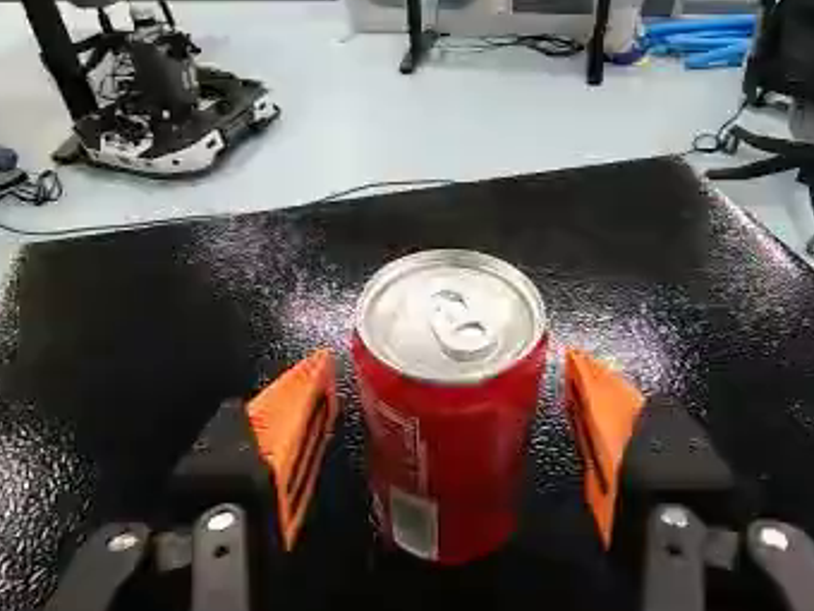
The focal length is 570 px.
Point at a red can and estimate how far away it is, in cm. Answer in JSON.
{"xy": [451, 339], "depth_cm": 15.2}
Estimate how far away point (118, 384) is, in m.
0.27
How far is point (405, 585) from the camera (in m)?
0.20
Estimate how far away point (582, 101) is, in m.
2.44
